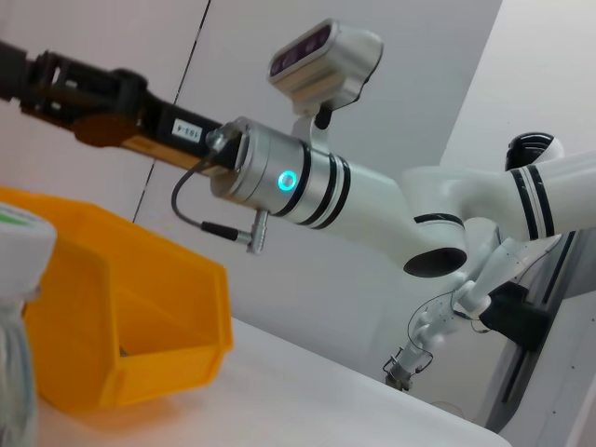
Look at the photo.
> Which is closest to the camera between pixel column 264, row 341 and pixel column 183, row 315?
The closer one is pixel column 183, row 315.
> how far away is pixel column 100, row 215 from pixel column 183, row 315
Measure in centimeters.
The distance is about 14.5 cm.
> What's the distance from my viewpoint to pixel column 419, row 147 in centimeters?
80.6 cm from the camera.
